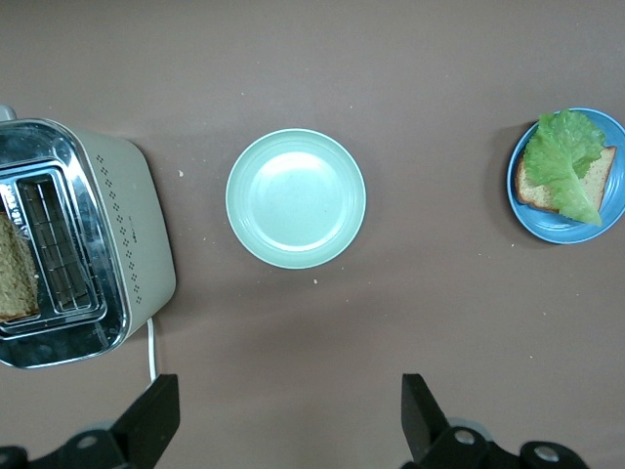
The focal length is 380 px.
Best lateral move for the gripper to clear the bread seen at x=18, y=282: right.
Keeping the gripper fixed, to line up with it the toaster would have to be pushed in this view to the right.
Along the image's vertical axis, the toaster is displaced from the bread in this direction: up.
